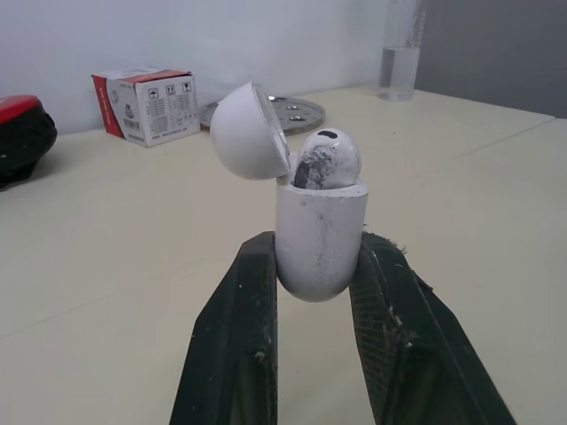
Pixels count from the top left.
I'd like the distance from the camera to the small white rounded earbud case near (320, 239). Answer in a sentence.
As far as I can tell, the small white rounded earbud case near (320, 239) is 76 millimetres from the camera.

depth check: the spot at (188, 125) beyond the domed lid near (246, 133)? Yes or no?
Yes

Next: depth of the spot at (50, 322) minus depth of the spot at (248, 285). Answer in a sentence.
The range offset of the spot at (50, 322) beyond the spot at (248, 285) is 143 millimetres.

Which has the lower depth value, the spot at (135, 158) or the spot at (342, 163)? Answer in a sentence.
Between the spot at (135, 158) and the spot at (342, 163), the one closer to the camera is the spot at (342, 163).

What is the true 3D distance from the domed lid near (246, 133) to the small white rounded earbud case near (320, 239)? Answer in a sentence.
The actual distance between the domed lid near (246, 133) and the small white rounded earbud case near (320, 239) is close to 27 millimetres.

